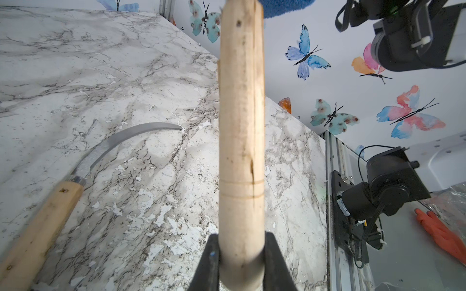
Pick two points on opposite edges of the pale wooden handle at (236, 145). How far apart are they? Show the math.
Real size: about 2.0 cm
Endpoints: (219, 145), (264, 145)
Apparent size = 264 - 219 = 45 px
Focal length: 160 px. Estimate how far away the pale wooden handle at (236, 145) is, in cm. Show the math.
Distance from the camera = focal length * real size / apparent size = 160 * 2.0 / 45 = 7.1 cm
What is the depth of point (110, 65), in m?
0.316
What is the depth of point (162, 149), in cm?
26.0
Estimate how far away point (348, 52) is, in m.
0.465
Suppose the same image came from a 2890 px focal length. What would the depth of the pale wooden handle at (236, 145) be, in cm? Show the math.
Distance from the camera = focal length * real size / apparent size = 2890 * 2.0 / 45 = 128.4 cm
